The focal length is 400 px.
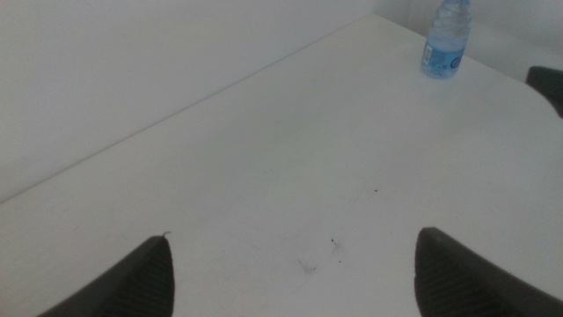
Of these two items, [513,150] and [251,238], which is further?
[513,150]

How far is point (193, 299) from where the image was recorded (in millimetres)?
468

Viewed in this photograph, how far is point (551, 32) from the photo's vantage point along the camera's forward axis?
724mm

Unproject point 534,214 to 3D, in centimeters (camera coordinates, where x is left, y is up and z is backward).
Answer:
(-31.8, -6.9, -51.2)

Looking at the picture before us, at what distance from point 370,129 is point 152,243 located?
0.555m

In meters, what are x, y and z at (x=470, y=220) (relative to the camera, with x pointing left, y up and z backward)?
(-0.236, -0.076, -0.512)

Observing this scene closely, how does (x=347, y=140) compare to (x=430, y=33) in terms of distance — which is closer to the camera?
(x=347, y=140)

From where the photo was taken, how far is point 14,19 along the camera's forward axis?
0.455 metres

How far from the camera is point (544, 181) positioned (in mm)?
543

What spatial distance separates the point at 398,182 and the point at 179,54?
1.260 ft

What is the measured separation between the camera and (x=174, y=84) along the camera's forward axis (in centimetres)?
65.0

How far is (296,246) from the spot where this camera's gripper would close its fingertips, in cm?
39.4

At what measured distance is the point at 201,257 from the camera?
50.4 centimetres

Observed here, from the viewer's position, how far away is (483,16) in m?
0.817

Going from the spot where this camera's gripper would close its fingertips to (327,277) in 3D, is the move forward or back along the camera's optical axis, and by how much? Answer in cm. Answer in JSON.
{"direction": "forward", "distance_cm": 35.5}

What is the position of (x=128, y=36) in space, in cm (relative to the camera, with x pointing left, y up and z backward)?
(21.7, 17.2, -55.4)

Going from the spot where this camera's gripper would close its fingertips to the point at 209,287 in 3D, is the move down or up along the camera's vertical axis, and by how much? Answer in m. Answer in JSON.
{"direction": "down", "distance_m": 0.123}

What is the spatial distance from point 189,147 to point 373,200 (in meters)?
0.297

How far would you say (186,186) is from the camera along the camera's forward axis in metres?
0.583

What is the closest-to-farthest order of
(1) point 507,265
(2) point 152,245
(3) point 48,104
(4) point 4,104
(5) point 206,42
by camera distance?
(2) point 152,245 < (1) point 507,265 < (4) point 4,104 < (3) point 48,104 < (5) point 206,42

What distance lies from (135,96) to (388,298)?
1.523 feet

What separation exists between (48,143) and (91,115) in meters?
0.069

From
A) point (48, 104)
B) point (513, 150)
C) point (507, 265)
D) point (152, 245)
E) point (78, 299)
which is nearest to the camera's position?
point (78, 299)

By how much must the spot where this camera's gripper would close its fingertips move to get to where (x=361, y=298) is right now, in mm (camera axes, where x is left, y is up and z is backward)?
(-83, -129, -336)

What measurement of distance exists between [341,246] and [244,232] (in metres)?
0.127

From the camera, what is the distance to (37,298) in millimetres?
484

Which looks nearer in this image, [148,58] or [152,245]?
[152,245]
